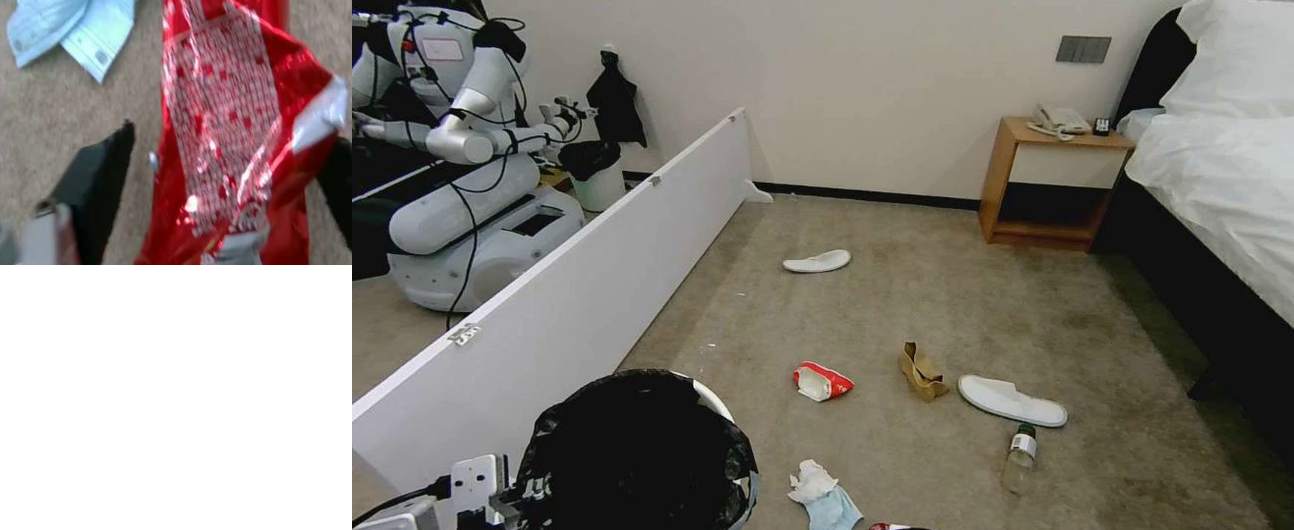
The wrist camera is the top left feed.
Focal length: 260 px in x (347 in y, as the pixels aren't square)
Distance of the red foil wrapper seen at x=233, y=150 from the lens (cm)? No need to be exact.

8 cm

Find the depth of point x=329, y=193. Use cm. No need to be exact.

10 cm

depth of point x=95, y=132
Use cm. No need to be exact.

15 cm

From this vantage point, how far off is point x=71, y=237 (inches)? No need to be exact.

3 in

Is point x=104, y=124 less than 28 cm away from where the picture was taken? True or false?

True

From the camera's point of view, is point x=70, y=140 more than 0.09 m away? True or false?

True

